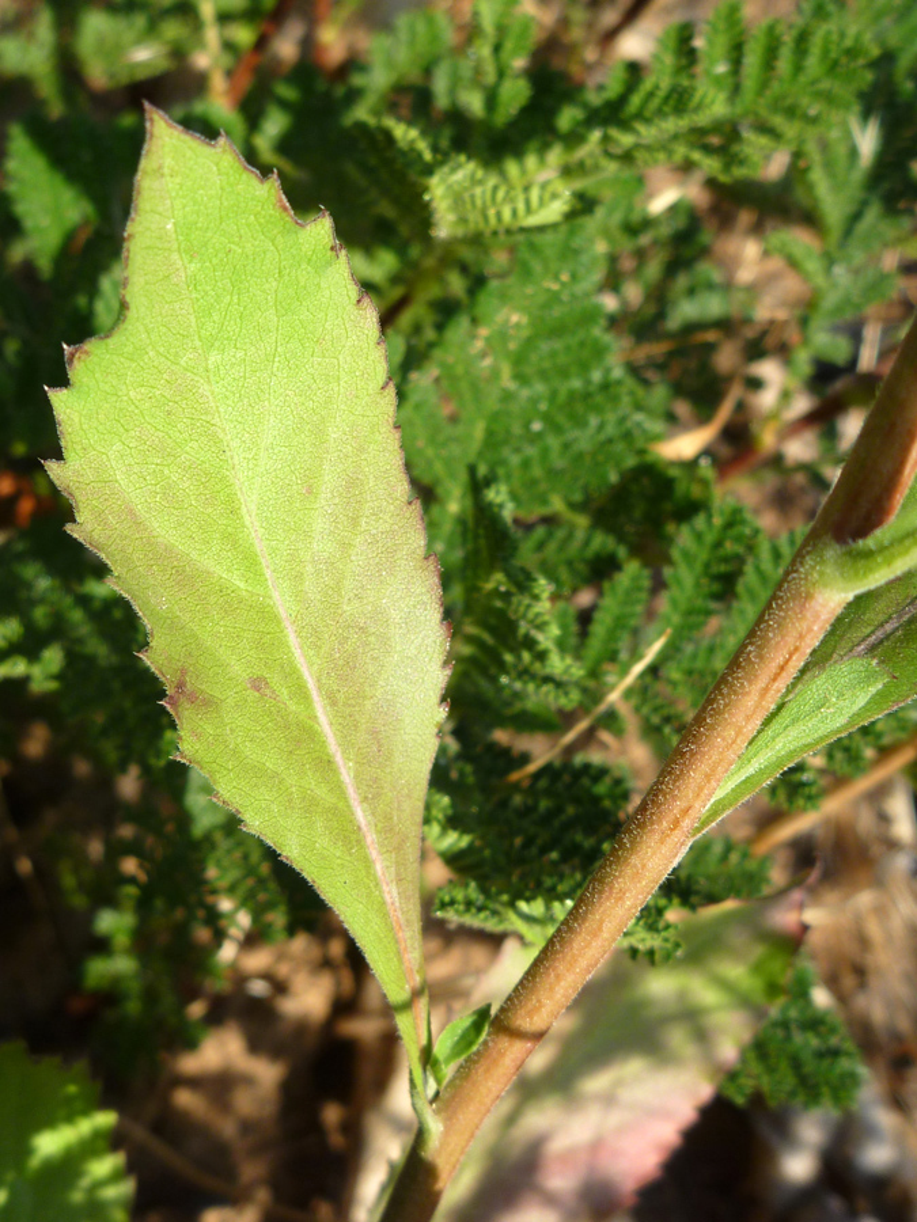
The leaf midrib at pixel (299, 653) has a depth from the camera of 0.115 metres.
The green leaflet at pixel (269, 531) appears at a camera distance of 0.112 metres.
When point (235, 475) and the thin branch at pixel (594, 713) are compared by distance to the camera, the closer is point (235, 475).
The estimated depth of point (693, 547) from the camera is 0.160 metres.
The estimated depth of point (133, 498) from the camera is 0.109 metres.
Between the leaf midrib at pixel (299, 653) and the green leaflet at pixel (269, 531), the distance is 0.009 metres.
Along the camera's viewing axis, point (304, 429) is 0.111 metres out.
